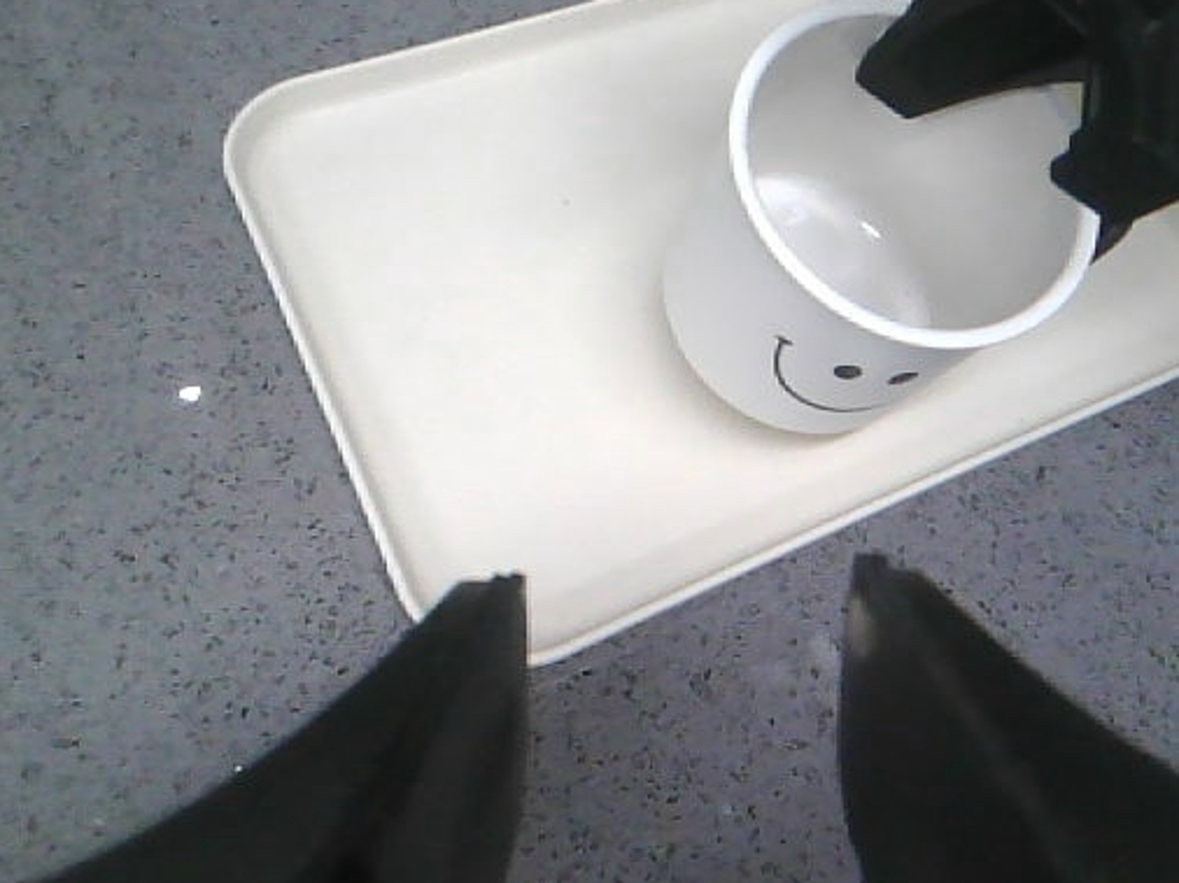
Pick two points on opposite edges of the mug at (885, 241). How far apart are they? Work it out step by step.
Actual size ≈ 8.2 cm
Edge pixels: (726, 148), (1031, 327)
Size in pixels = √((1031 - 726)² + (327 - 148)²) = 354 px
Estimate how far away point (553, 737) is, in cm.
30.3
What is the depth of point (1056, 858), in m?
0.07
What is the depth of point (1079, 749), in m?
0.08
